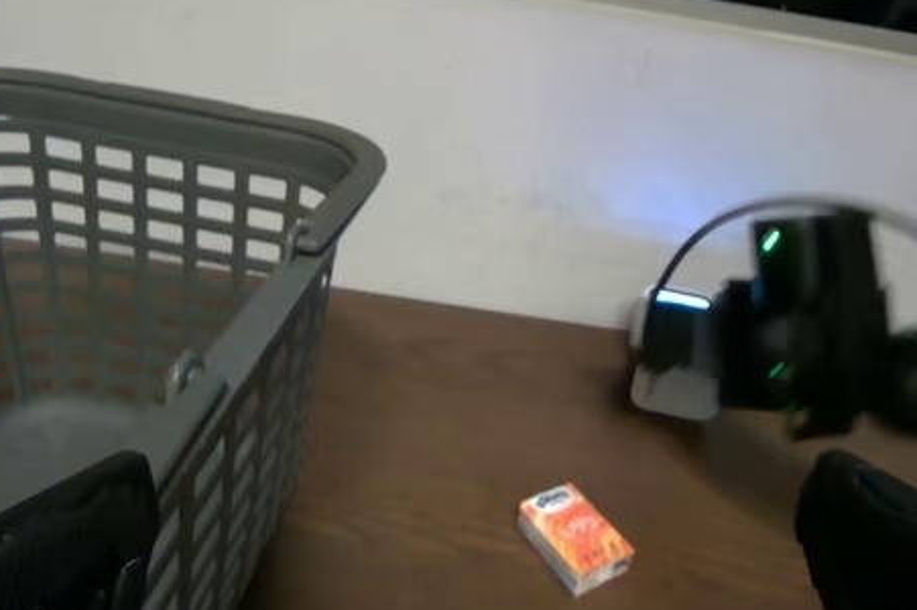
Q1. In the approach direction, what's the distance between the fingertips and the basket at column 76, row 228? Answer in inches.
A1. ~13.4 in

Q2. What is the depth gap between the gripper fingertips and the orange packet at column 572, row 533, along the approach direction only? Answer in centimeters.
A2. ~27.6 cm

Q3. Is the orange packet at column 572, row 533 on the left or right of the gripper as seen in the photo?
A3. Right

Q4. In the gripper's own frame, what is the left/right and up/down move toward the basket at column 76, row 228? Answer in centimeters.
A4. 26.8 cm to the left, then 10.9 cm down

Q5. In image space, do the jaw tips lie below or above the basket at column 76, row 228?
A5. Below

